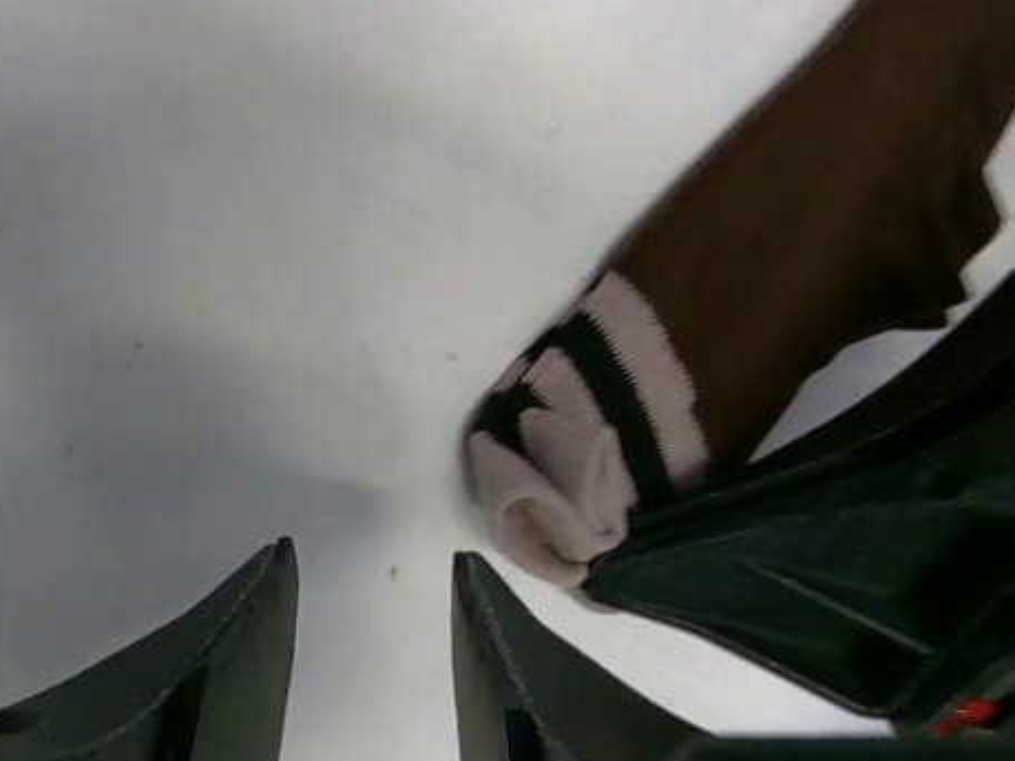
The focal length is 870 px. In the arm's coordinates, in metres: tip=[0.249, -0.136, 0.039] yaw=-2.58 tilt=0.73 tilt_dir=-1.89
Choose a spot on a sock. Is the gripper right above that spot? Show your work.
Sock: pixel (830, 224)
Where the gripper would land: (289, 497)
Gap right in the image ≈ 0.151 m
Gap up in the image ≈ 0.041 m
Image right, in the arm's axes = (cos(yaw), sin(yaw)) = (cos(-2.58), sin(-2.58)) = (-0.846, -0.533)
Image up, in the arm's axes = (-sin(yaw), cos(yaw)) = (0.533, -0.846)
Move = gap right × image right + gap up × image up = 0.151 × (-0.846, -0.533) + 0.041 × (0.533, -0.846) = (-0.106, -0.115) m
Goal = tip + move = (0.249, -0.136) + (-0.106, -0.115) = (0.143, -0.251) m
Length of the move = √((-0.106)² + (-0.115)²) = 0.156 m
Lined up (within 0.02 m)? 0.156 ≥ 0.02, so no
